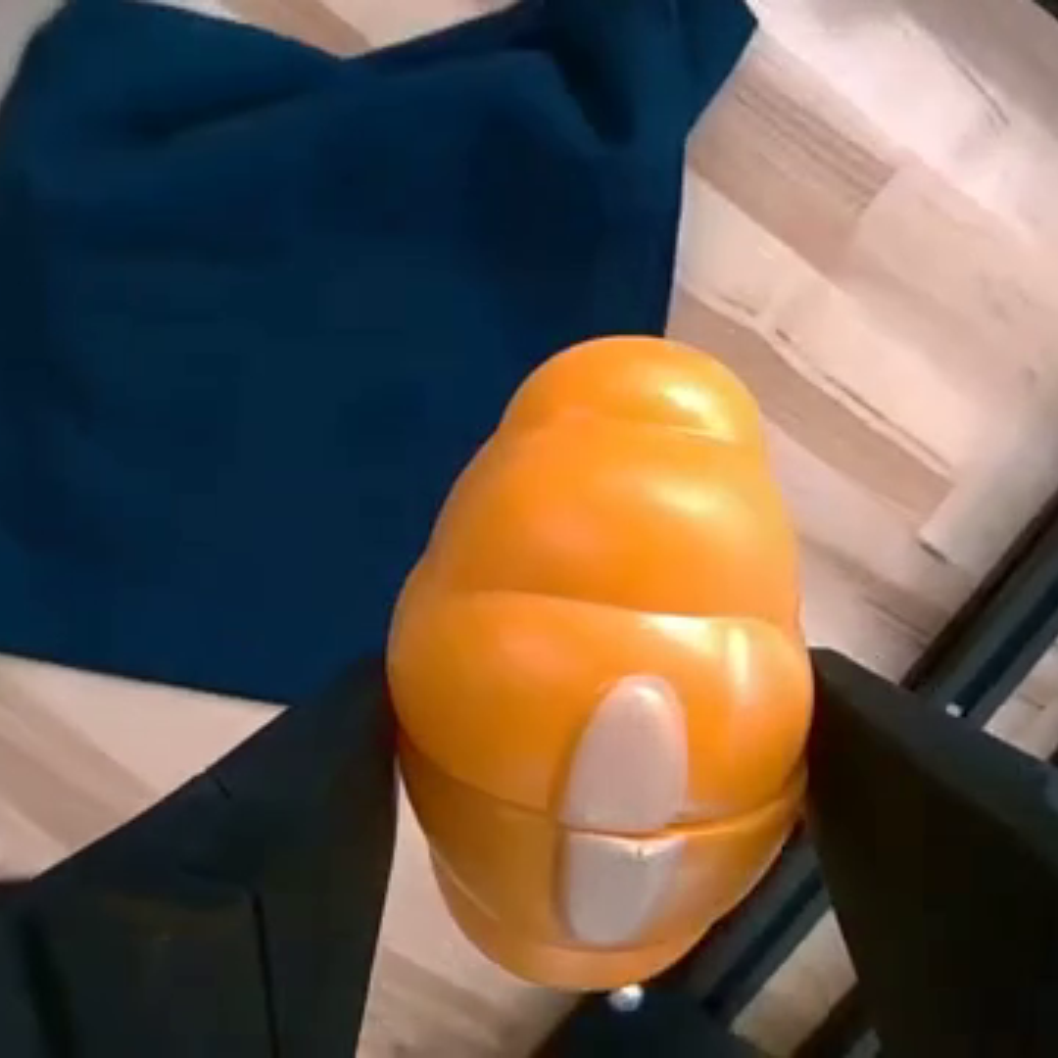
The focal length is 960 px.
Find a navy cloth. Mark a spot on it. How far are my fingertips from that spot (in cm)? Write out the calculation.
Where the fingertips would meet: pixel (611, 695), depth ≈ 10.9 cm
Navy cloth: pixel (295, 236), depth ≈ 27.0 cm
Forward = object depth - fingertip depth = 27.0 - 10.9 = 16.1 cm
Right of the fingertips ≈ -7.4 cm
Down from the fingertips ≈ -10.2 cm
Straight-line distance = sqrt(forward^2 + right^2 + down^2) = sqrt(16.1^2 + (-7.4)^2 + (-10.2)^2) = 20.4 cm
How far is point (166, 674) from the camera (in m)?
0.306
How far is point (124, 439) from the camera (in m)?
0.289
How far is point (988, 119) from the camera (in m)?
0.279
